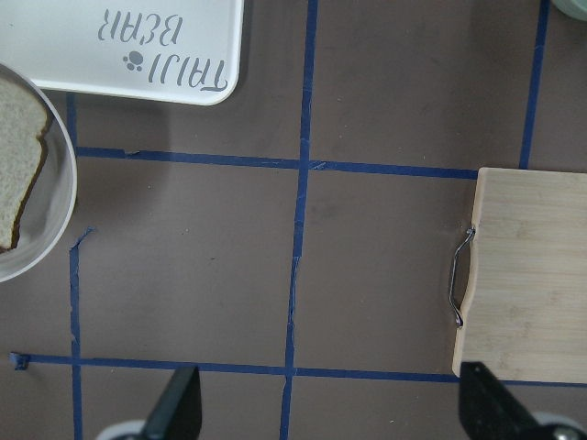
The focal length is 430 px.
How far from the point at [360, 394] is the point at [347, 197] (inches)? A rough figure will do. 9
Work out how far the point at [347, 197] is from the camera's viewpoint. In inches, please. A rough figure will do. 18
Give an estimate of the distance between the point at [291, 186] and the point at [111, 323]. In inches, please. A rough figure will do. 10
